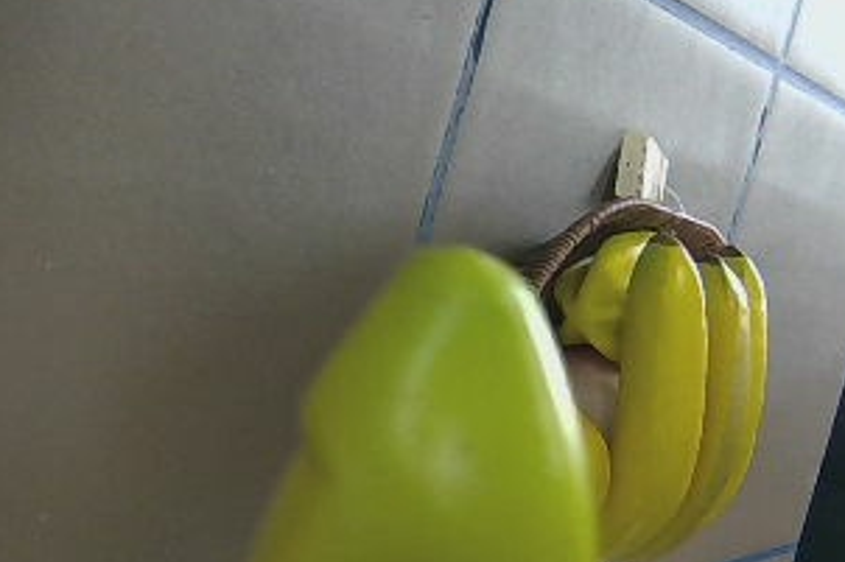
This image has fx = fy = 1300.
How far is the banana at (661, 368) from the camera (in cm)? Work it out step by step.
Physical size ≈ 16.0 cm
Endpoints: (645, 547), (673, 238)
Size in the image = √((673 − 645)² + (547 − 238)²) = 310 px
Distance = focal length × physical size / size in the image = 1300 × 16.0 / 310 = 67.1 cm
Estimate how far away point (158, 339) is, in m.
0.506
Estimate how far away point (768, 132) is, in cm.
94.8
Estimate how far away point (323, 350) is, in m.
0.589
